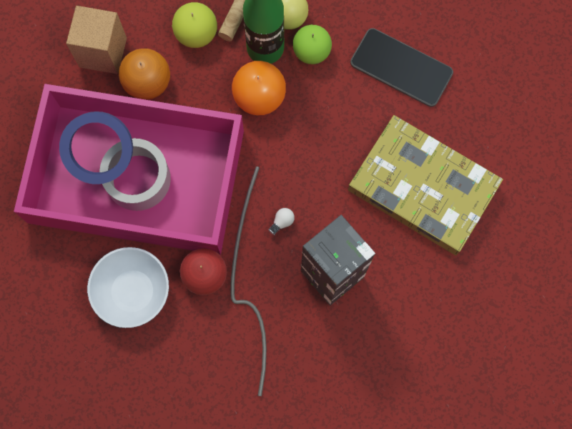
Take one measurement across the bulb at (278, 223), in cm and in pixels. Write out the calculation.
Actual size ~ 4.5 cm
Endpoints: (270, 232), (291, 211)
Apparent size = sqrt((291 - 270)**2 + (232 - 211)**2) = 30 px
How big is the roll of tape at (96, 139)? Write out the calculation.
Actual size ~ 10.5 cm
Endpoints: (96, 111), (96, 184)
Apparent size = 184 - 111 = 73 px
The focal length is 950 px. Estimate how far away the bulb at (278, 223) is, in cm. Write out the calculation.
Depth = focal length * actual size / apparent size = 950 * 4.5 / 30 = 142.5 cm
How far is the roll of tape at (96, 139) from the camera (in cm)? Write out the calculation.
Depth = focal length * actual size / apparent size = 950 * 10.5 / 73 = 136.6 cm
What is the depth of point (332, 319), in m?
1.419
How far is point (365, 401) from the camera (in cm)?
139.1
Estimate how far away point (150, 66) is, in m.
1.439
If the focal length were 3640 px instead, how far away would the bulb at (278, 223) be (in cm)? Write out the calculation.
Depth = focal length * actual size / apparent size = 3640 * 4.5 / 30 = 546.0 cm
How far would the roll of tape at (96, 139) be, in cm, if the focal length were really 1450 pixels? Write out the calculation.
Depth = focal length * actual size / apparent size = 1450 * 10.5 / 73 = 208.6 cm
